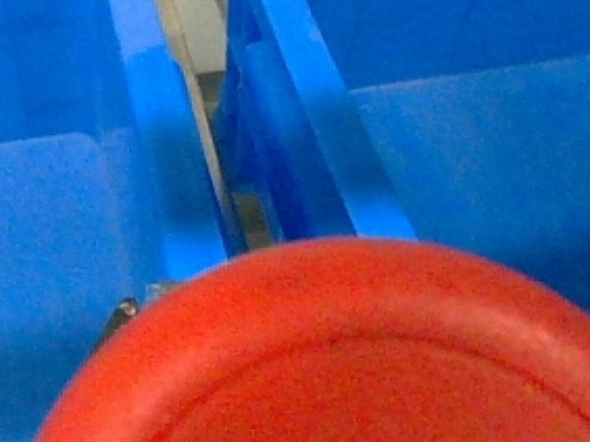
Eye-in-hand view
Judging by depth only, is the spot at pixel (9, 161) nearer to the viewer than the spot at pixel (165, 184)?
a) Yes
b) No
b) No

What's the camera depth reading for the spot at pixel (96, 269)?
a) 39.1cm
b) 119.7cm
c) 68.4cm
a) 39.1cm

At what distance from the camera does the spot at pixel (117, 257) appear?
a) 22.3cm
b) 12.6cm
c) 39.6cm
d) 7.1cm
c) 39.6cm

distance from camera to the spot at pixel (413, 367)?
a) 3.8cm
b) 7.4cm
b) 7.4cm

